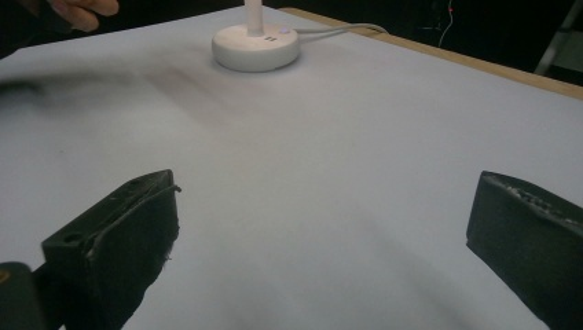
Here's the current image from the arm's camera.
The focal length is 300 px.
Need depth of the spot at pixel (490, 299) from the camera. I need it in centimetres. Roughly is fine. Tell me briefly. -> That's 16 centimetres.
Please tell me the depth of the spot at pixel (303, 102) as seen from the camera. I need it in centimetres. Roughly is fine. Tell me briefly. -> Approximately 32 centimetres.
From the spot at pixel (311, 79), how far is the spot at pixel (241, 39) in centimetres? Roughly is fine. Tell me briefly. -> My estimate is 11 centimetres.
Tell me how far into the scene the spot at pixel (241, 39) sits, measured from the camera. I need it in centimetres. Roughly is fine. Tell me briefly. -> Depth: 38 centimetres.
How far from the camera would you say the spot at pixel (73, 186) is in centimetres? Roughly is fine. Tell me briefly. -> Close to 22 centimetres.
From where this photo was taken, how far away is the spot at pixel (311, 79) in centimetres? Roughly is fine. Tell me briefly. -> Its depth is about 36 centimetres.
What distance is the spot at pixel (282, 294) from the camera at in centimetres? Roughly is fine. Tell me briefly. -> Depth: 16 centimetres.
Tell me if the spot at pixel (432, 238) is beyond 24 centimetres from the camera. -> No
